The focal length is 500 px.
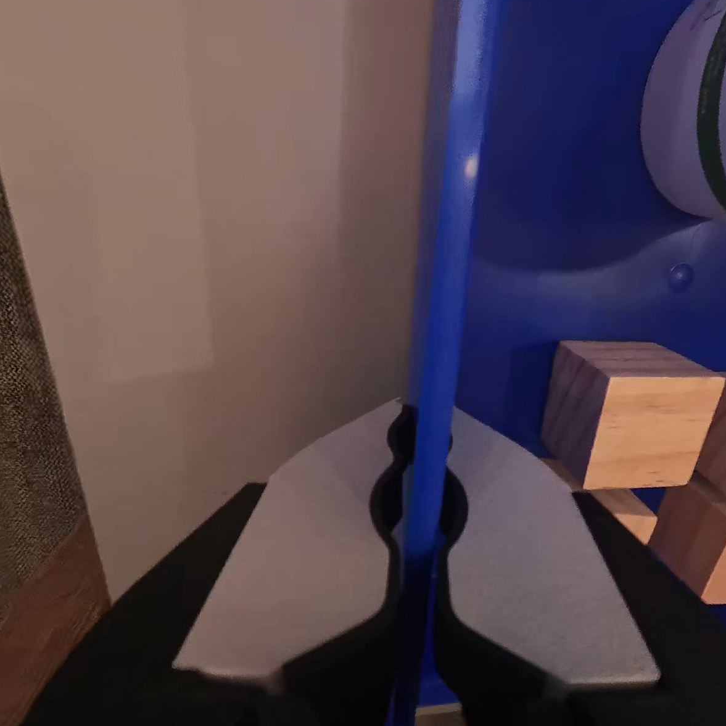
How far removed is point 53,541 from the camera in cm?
103.6

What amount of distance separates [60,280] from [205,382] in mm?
47

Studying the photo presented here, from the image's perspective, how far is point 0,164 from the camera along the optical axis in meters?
0.15

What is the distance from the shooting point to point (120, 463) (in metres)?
0.18

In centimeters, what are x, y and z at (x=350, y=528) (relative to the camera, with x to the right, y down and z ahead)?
(-0.2, 2.9, 8.2)

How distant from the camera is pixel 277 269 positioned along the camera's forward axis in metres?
0.16

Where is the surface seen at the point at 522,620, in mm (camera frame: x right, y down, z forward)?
(22, 36, 63)

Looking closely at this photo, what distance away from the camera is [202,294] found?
0.17 m

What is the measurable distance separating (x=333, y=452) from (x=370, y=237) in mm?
82

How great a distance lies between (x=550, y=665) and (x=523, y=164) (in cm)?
13.8

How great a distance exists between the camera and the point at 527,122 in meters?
0.15

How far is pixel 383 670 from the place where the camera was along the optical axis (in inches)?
2.66

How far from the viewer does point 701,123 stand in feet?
0.40

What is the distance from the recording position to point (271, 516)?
86 mm

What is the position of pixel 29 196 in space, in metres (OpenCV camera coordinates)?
(-0.088, -0.042, 0.157)
